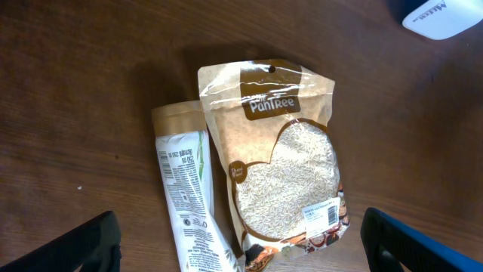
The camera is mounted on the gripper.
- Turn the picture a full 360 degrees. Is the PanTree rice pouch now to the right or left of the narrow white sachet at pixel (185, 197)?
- right
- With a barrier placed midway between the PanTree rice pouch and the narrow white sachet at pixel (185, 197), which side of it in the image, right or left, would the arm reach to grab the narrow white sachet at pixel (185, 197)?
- left
